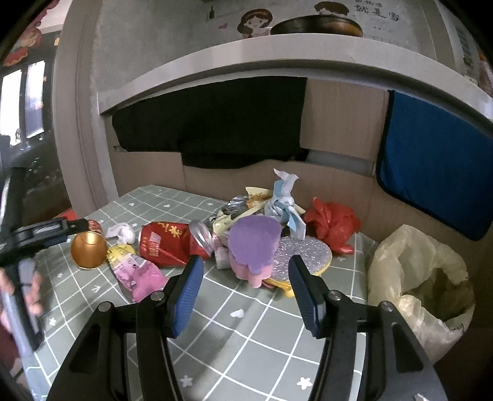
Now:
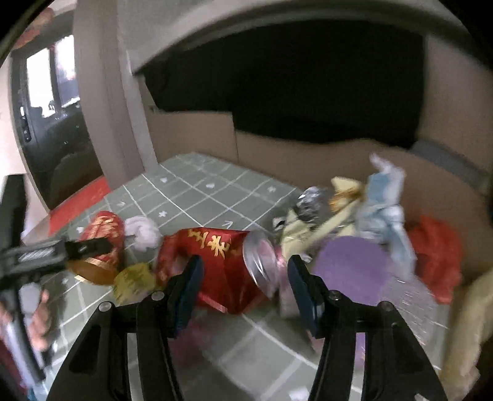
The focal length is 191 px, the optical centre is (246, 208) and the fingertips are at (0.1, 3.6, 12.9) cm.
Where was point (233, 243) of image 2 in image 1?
[184, 230]
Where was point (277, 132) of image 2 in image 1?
[213, 164]
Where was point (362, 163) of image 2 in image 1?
[269, 176]
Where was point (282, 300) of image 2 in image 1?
[216, 257]
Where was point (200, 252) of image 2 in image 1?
[165, 234]
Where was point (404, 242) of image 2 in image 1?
[297, 216]
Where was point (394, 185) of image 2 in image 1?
[289, 184]
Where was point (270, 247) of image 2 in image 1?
[205, 227]
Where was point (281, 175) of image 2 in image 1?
[217, 195]
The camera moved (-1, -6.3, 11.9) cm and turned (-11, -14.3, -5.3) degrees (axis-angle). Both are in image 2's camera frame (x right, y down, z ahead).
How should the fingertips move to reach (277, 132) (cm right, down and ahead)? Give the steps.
Same point in image 1: (213, 164)
Lens distortion: too large to triangulate
Estimated depth ≈ 27.8 cm
Right of the camera ≈ 4.9 cm
Down from the camera ≈ -11.9 cm
Offset = (right, down, depth) − fingertips = (4.9, -11.9, 27.8) − (0.1, 3.6, 12.9) = (4.8, -15.5, 14.9) cm
Would the fingertips close on that exact spot? no
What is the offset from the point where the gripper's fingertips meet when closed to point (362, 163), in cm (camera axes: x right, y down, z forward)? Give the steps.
Same point in image 1: (269, 176)
Lens distortion: too large to triangulate
Estimated depth ≈ 21.4 cm
Right of the camera ≈ 15.5 cm
Down from the camera ≈ -6.0 cm
Offset = (right, down, depth) − fingertips = (15.5, -6.0, 21.4) − (0.1, 3.6, 12.9) = (15.4, -9.6, 8.5) cm
Would the fingertips close on that exact spot? no
